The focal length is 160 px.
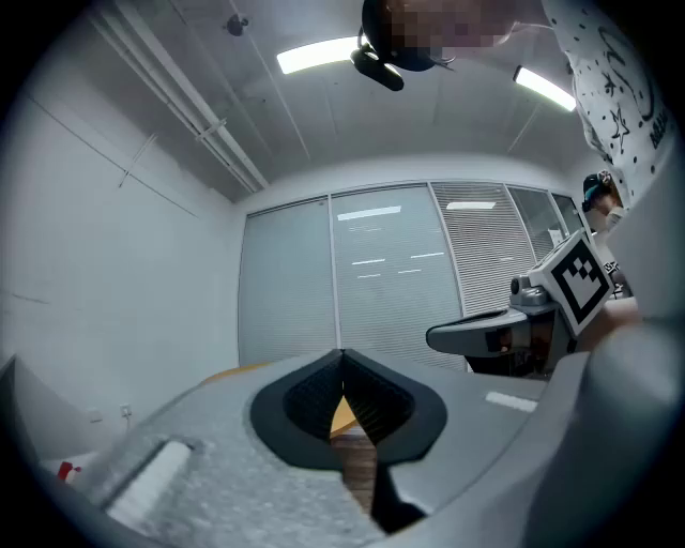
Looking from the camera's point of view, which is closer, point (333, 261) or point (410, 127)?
point (333, 261)

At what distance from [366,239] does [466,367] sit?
1.497 m

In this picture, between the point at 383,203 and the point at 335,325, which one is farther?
the point at 383,203

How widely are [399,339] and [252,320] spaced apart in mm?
1442

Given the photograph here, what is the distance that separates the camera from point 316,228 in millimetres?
1657

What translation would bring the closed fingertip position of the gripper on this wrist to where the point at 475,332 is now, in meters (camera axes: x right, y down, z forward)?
(0.108, -0.001, 0.001)

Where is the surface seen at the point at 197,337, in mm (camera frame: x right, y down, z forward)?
(-1421, 649, 1214)

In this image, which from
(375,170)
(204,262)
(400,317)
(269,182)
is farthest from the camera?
(269,182)

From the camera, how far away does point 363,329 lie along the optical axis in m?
1.326

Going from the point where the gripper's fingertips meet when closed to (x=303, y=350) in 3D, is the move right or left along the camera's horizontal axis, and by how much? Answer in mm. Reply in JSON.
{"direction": "left", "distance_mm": 353}

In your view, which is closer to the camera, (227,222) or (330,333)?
(330,333)

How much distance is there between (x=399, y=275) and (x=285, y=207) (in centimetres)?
150.8

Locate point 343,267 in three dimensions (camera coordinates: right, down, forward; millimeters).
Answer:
(15, -48, 1495)

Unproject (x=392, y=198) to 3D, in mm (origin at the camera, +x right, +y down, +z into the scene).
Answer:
(543, -790, 1597)

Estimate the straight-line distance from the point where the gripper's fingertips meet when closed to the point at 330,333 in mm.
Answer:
1352

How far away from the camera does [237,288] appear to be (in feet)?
5.294

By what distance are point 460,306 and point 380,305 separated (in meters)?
0.731

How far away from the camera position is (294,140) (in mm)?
2047

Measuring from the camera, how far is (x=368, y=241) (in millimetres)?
1516

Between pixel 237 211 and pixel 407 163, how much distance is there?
232.2 centimetres

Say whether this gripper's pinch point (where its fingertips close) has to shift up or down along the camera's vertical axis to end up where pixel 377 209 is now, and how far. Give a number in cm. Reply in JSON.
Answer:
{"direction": "up", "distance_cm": 70.8}

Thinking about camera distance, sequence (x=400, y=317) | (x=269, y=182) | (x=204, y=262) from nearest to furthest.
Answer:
1. (x=400, y=317)
2. (x=204, y=262)
3. (x=269, y=182)

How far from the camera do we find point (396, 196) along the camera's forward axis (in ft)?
5.232

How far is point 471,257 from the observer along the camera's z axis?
1.316 metres

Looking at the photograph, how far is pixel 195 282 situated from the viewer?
1314 mm

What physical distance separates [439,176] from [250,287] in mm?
2504

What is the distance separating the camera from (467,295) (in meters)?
1.246
